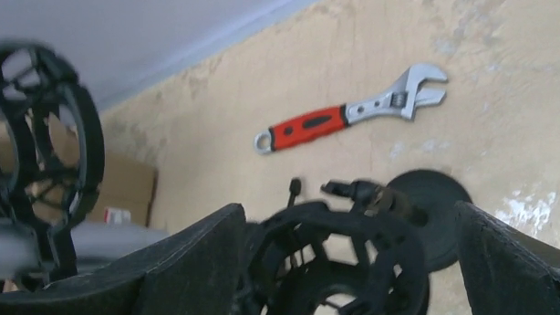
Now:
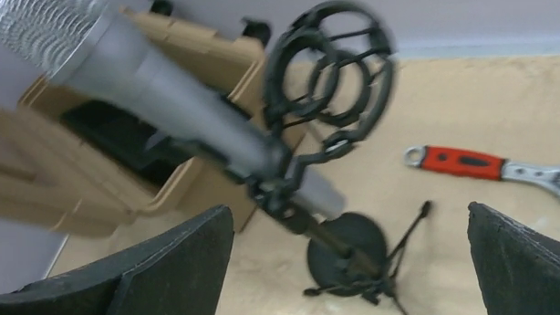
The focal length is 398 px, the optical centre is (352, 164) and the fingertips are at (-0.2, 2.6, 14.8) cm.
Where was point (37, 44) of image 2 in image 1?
out of view
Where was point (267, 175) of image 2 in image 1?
[33, 263]
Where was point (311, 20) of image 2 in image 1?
out of view
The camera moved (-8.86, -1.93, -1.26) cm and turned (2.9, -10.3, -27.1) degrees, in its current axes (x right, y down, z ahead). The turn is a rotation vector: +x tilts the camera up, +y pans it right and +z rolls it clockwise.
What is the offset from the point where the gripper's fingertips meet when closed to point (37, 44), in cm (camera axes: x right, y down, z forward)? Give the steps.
Match in image 1: out of view, so can't triangulate
Depth ≈ 17.1 cm
Right of the camera ≈ -13.7 cm
Down from the camera ≈ -5.2 cm
From the fingertips = (right, down, depth) - fingertips = (-13.7, -5.2, 17.1) - (-0.2, 2.6, 14.8) = (-13.5, -7.8, 2.3) cm
Between the fingers? no
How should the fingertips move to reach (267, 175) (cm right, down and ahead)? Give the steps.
Match in image 1: (33, 263)
Lens distortion: small
Without the rotation = (33, 263) rotated by (-2.9, 10.3, 27.1) degrees = (121, 147)
Shift in x = 121 - 267 = -146 px
Pixels from centre = 121 - 352 = -231 px
Depth = (focal length · move right - pixels from centre · move ahead) / shift = (398 · (-8.86) - (-231) · (-1.26)) / (-146) = (-3526.28 - 291.06) / (-146) = -3817.34 / (-146) = 26.1 cm
Right of the camera = (x - centre x) · depth / focal length = (267 - 352) · 26.1 / 398 = -5.6 cm
Down from the camera = (y - centre y) · depth / focal length = (175 - 164) · 26.1 / 398 = 0.7 cm
From the fingertips = (right, down, depth) - fingertips = (-5.6, 0.7, 26.1) - (-0.2, 2.6, 14.8) = (-5.4, -1.9, 11.3) cm
Between the fingers? no
